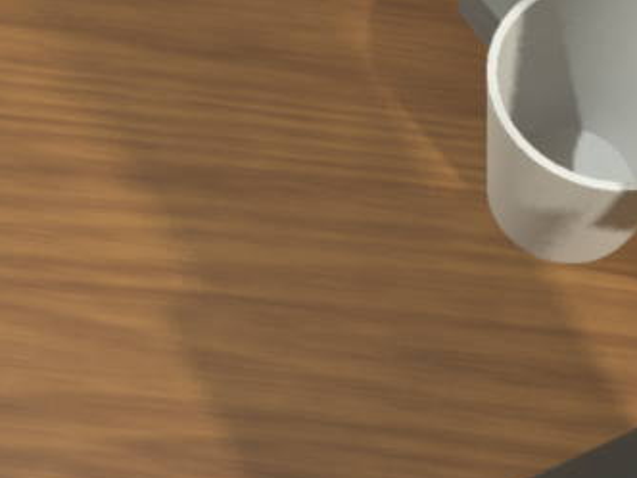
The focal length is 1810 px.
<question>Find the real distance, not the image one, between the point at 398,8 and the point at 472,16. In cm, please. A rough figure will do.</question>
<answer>3 cm</answer>
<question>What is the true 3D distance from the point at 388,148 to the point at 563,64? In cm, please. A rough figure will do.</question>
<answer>7 cm</answer>
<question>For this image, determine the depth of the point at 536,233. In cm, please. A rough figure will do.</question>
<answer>64 cm</answer>
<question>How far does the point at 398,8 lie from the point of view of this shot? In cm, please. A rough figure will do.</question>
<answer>70 cm</answer>
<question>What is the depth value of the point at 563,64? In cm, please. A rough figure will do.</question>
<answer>65 cm</answer>
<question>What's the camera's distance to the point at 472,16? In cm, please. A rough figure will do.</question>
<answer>69 cm</answer>
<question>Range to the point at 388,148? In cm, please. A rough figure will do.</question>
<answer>67 cm</answer>
